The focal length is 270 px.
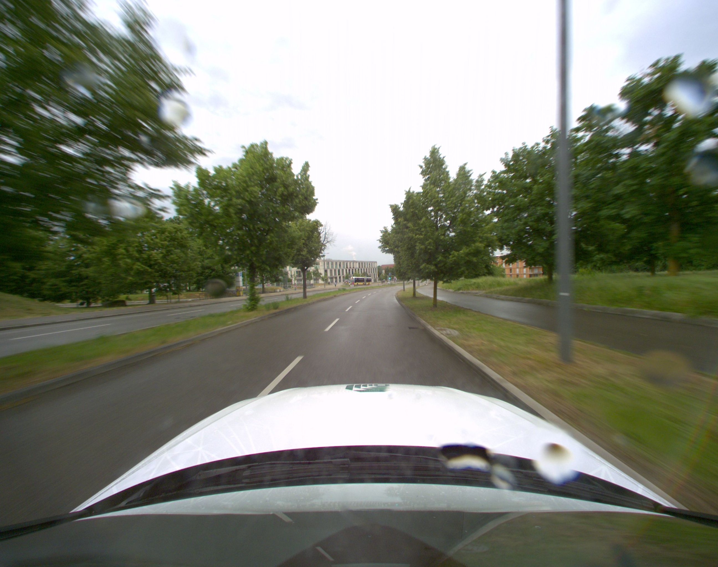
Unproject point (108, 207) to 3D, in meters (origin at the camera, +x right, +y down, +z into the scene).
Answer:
(-5.04, -1.45, 5.31)

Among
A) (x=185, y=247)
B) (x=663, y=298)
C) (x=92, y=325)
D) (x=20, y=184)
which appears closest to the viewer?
(x=20, y=184)

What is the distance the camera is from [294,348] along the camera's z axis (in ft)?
21.3

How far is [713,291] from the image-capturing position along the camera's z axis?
6813 millimetres

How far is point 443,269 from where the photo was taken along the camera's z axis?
14.3m

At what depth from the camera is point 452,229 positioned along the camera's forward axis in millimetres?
11852

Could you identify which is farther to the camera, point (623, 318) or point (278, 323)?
point (278, 323)

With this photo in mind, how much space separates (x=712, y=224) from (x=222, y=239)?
746 inches

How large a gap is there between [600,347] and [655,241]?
8744mm

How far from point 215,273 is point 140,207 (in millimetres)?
35575

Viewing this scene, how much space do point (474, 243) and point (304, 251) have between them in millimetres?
13919

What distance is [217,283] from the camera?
125 ft

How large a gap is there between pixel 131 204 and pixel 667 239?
53.9ft

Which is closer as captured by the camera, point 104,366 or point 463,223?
point 104,366

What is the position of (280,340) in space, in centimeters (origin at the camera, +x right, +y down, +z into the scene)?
(-228, 157, 730)

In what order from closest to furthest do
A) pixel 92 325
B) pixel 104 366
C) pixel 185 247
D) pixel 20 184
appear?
pixel 20 184, pixel 104 366, pixel 92 325, pixel 185 247

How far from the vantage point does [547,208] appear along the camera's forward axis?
13.4 m

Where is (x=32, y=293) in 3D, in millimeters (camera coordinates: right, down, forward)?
(-32990, 1126, 26708)

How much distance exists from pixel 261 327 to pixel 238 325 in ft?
2.90

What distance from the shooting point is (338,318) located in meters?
11.7

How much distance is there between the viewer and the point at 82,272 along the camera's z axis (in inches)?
967

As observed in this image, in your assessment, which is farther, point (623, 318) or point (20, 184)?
point (623, 318)

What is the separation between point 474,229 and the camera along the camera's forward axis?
428 inches
